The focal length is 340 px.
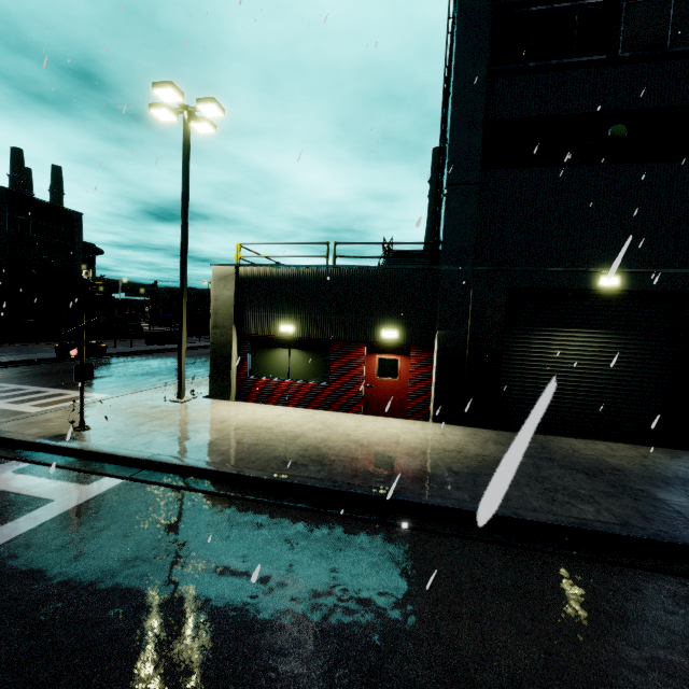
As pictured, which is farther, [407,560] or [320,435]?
[320,435]

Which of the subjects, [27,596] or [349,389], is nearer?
[27,596]

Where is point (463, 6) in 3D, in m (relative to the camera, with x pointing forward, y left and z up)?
(10.24, -3.54, 10.03)

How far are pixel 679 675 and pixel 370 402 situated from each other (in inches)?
346

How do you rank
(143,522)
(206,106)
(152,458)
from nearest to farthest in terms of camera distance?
1. (143,522)
2. (152,458)
3. (206,106)

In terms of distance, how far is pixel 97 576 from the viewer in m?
4.27

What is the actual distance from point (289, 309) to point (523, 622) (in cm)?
1012

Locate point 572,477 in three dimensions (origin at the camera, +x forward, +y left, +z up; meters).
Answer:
(7.32, -4.84, -2.83)

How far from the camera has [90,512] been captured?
5.61 metres

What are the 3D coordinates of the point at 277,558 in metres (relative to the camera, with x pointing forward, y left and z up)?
(4.77, 0.93, -2.96)

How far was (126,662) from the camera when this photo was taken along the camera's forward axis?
3238 mm

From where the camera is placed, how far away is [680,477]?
762cm

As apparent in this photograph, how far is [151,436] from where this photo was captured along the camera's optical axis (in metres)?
8.50

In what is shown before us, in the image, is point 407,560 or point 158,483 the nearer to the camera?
point 407,560

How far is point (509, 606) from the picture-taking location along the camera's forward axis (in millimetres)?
4125

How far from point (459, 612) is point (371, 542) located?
5.01ft

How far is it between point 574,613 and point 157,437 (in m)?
8.56

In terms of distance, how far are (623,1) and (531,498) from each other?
13550 mm

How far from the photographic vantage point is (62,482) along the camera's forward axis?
654 centimetres

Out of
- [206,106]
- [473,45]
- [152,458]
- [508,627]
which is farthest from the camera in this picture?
[206,106]

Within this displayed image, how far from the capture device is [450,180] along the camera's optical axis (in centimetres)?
1055

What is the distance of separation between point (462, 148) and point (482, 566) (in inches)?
424

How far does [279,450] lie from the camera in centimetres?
801
